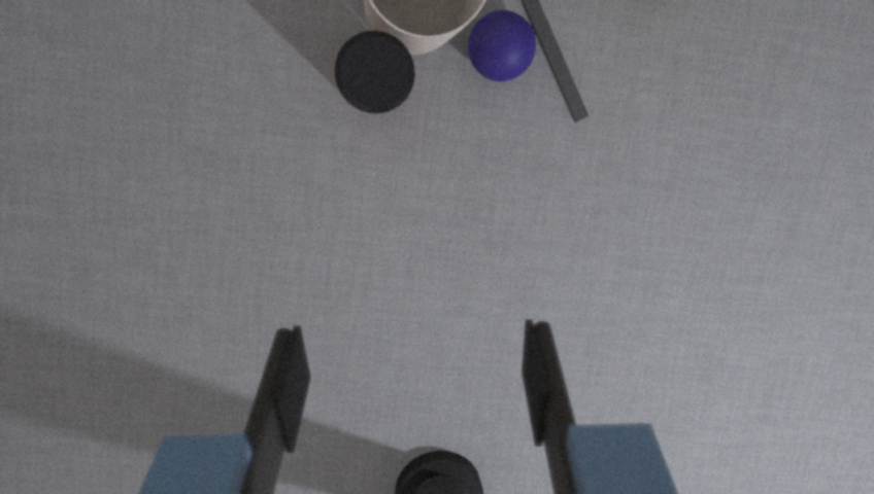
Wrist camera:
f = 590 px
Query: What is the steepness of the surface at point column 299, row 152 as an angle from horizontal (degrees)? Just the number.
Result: 0
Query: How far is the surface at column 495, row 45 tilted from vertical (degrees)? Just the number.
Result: 66
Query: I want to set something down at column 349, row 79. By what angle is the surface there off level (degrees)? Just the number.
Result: 0
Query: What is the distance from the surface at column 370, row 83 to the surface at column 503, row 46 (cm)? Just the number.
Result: 13.5
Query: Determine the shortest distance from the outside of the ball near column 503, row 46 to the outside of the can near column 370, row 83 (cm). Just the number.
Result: 5.6
